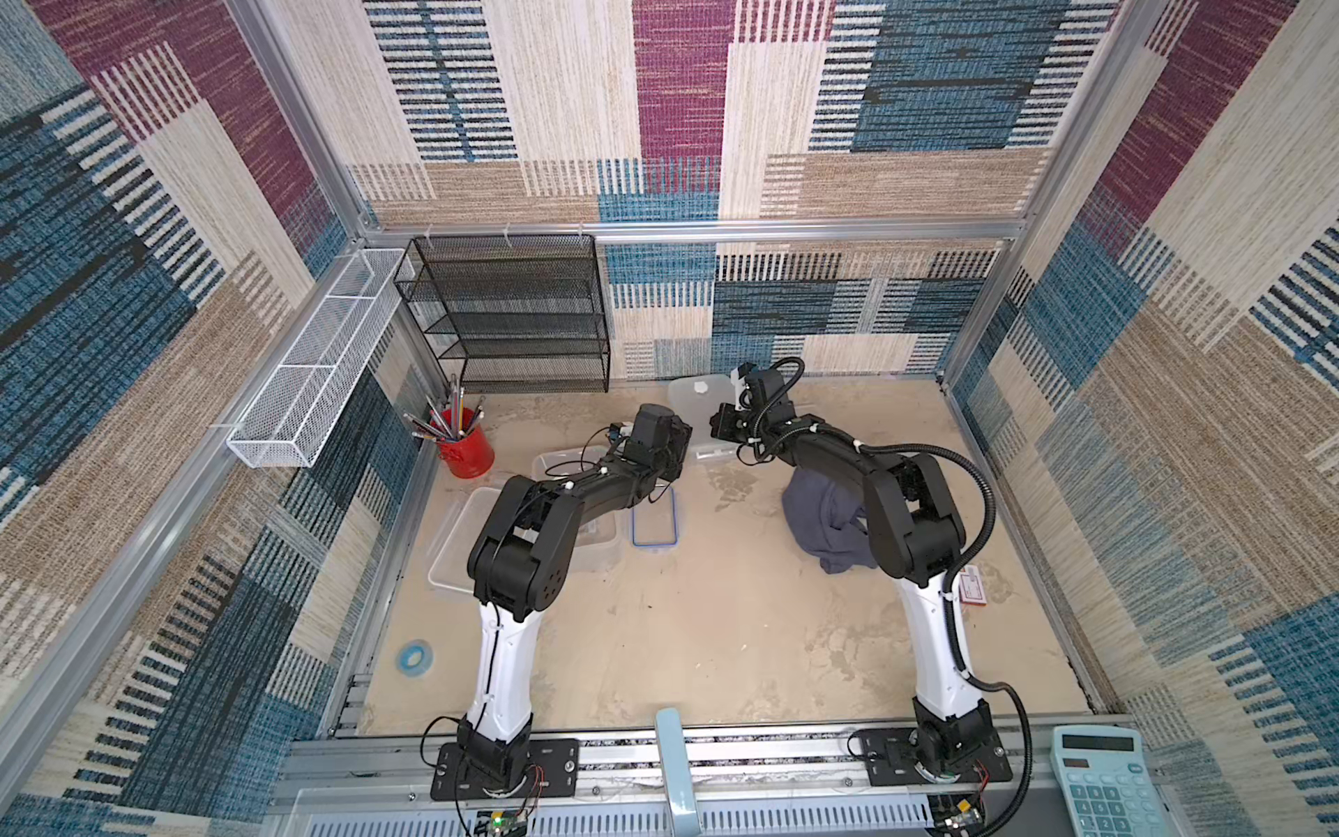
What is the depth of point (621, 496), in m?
0.73
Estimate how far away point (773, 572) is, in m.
0.94
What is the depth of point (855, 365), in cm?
125.0
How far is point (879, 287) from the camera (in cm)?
108.8
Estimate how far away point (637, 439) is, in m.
0.81
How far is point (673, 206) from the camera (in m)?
0.94
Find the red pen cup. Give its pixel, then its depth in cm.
(467, 449), 101.2 cm
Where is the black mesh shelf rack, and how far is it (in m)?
(512, 307), 1.104 m
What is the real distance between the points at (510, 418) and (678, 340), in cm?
41.1
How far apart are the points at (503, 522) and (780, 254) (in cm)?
74.5
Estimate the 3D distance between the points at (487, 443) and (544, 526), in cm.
61.6
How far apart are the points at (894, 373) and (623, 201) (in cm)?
74.7
